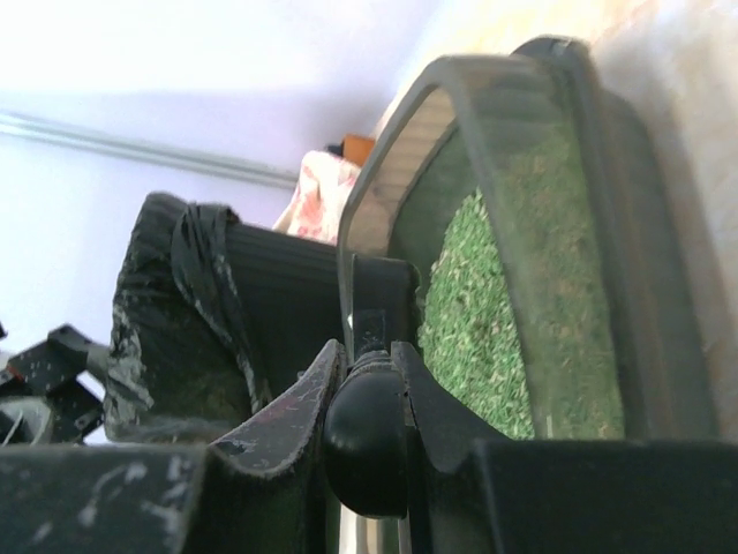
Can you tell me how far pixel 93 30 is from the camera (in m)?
0.698

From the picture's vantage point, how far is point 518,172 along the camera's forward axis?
0.661 feet

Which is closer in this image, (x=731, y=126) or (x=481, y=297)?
(x=731, y=126)

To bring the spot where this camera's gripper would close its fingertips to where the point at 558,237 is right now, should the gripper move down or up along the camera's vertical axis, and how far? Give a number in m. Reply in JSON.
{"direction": "up", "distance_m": 0.037}

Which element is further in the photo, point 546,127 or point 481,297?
point 481,297

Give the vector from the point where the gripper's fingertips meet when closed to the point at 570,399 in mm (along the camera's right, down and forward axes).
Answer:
(68, 21, 21)

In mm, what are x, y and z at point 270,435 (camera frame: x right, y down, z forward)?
(-16, 25, 79)

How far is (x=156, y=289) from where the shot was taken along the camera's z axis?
0.389 meters

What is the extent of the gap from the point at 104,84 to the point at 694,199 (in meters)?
0.875

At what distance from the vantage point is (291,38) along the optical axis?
676 mm

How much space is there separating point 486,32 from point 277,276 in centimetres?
29.9

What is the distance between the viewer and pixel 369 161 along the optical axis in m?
0.344

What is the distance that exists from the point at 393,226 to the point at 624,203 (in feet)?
0.841

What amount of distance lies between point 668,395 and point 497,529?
0.159 metres

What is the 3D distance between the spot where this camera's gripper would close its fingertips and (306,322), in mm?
306

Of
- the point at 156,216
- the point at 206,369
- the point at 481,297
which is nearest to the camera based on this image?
the point at 481,297

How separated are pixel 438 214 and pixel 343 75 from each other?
0.413 metres

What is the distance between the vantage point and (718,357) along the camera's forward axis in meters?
0.201

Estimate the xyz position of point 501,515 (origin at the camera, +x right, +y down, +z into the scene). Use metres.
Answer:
(0.008, 0.015, 0.031)

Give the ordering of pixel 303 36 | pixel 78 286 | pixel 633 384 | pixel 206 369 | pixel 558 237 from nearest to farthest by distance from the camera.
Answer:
pixel 633 384
pixel 558 237
pixel 206 369
pixel 303 36
pixel 78 286

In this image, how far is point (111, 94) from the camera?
84.1 cm

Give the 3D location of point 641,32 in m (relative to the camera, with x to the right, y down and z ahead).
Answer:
(0.152, -0.136, 0.270)

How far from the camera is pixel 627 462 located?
3.3 centimetres

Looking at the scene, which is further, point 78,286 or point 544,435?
point 78,286

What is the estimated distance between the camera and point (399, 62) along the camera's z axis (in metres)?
0.700

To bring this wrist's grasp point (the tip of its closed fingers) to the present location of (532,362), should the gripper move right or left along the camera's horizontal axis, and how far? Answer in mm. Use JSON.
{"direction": "right", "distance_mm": 57}

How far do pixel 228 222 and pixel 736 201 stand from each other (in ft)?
1.266
